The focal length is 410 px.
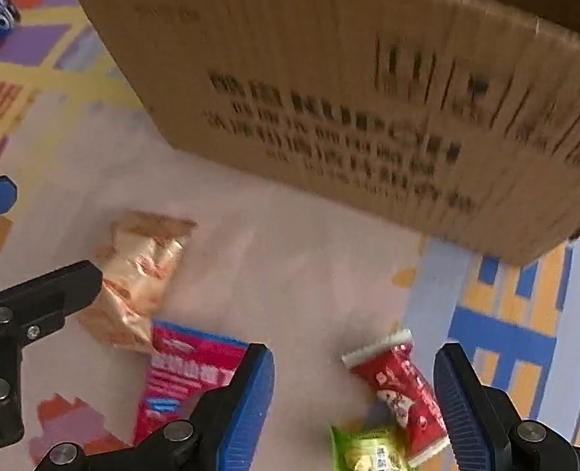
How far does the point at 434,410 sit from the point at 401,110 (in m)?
0.13

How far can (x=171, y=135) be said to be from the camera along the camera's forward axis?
23.3cm

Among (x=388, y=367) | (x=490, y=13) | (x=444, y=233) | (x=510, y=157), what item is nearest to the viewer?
(x=490, y=13)

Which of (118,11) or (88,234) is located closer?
(118,11)

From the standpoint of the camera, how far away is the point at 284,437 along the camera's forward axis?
7.17 inches

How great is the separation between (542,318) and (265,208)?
0.537 feet

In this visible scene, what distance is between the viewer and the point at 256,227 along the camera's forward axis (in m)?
0.23

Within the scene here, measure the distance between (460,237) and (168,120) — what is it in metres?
0.17

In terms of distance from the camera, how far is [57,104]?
0.974ft

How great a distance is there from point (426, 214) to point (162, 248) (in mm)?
127

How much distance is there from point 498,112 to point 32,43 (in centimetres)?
46.7

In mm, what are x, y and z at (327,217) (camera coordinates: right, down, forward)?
(20, -9, 220)

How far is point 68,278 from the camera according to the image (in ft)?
0.41

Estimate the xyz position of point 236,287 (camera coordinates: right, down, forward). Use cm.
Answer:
(-2.9, 2.7, 21.4)

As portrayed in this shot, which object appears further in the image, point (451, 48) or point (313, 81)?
point (313, 81)

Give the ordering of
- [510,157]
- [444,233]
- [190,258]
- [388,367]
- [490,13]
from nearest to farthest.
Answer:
1. [490,13]
2. [510,157]
3. [388,367]
4. [444,233]
5. [190,258]

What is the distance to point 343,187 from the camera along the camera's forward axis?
19.7 cm

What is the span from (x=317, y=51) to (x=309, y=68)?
0.01 metres

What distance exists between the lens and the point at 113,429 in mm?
194

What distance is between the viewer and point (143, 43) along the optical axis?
0.15m

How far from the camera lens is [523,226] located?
149 millimetres

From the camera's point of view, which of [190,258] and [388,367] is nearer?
[388,367]

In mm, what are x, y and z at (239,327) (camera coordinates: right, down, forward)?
(-27, 47, 206)
